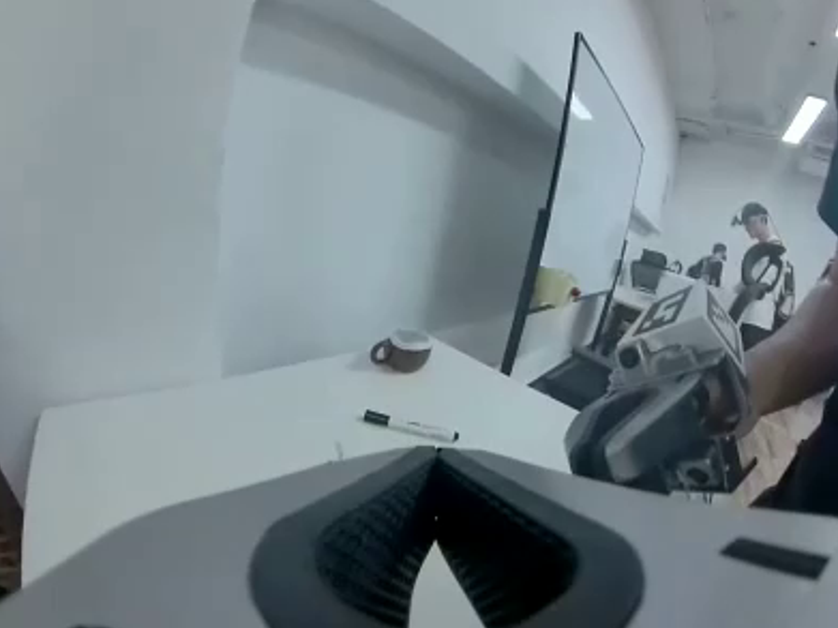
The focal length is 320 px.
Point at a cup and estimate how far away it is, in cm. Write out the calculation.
Pixel: (403, 352)
Edge pixels: (371, 351), (429, 351)
Size in the image = 429 - 371 = 58 px
True size: about 11.4 cm
Distance = focal length * true size / size in the image = 320 * 11.4 / 58 = 62.9 cm
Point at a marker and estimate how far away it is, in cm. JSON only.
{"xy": [412, 429], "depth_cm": 46.0}
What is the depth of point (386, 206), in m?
0.867
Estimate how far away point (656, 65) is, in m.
2.262
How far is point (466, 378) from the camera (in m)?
0.668
